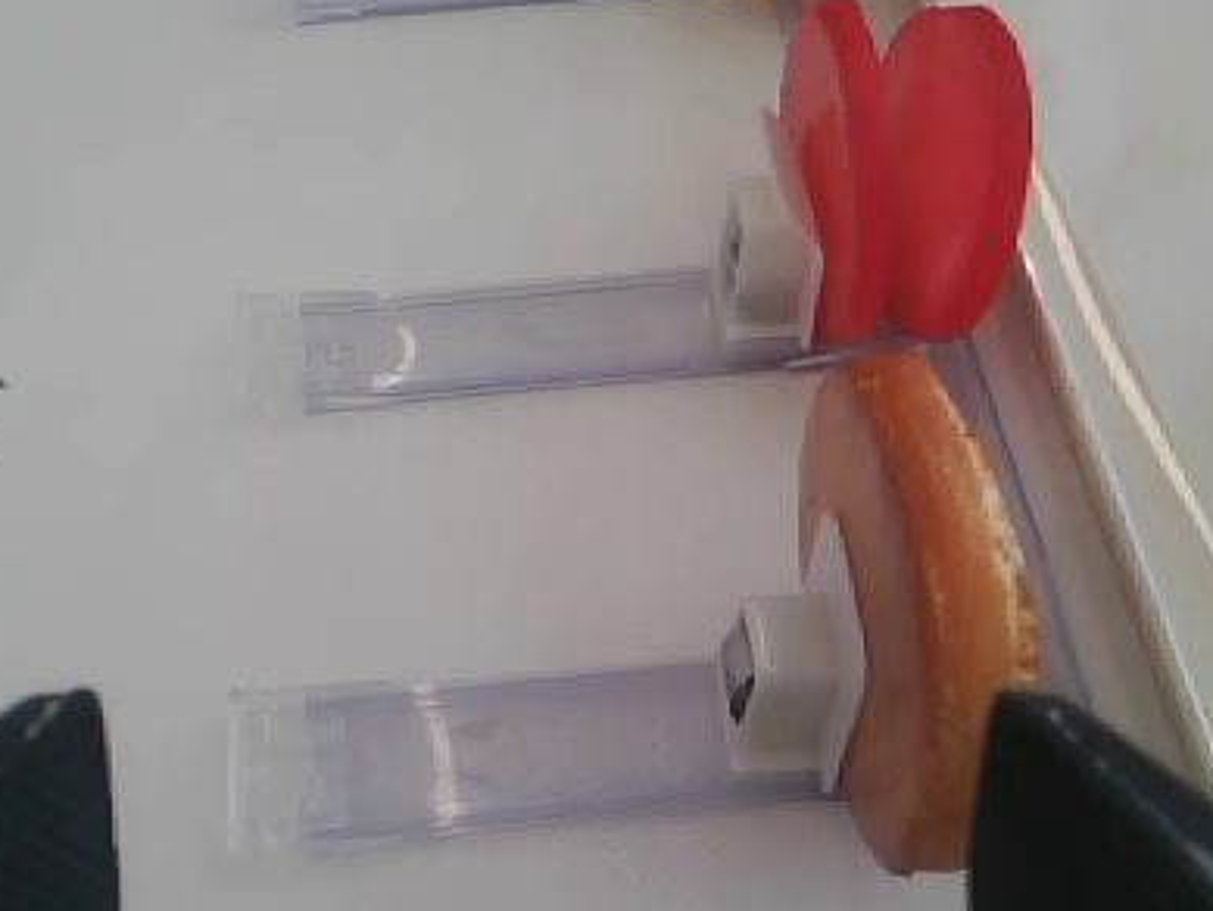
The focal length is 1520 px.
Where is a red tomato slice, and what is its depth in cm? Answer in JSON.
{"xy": [952, 92], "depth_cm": 34.2}
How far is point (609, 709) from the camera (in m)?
0.336
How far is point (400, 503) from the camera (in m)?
0.369
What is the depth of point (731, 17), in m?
0.469
